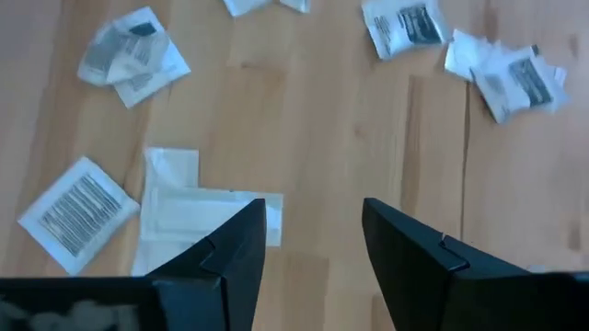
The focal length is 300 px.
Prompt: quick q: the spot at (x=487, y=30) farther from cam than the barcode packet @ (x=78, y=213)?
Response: Yes

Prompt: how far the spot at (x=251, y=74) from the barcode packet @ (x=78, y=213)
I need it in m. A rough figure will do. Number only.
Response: 0.14

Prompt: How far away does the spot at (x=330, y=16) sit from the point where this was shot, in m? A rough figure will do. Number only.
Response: 0.22

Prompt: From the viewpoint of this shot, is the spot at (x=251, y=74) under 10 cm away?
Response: No

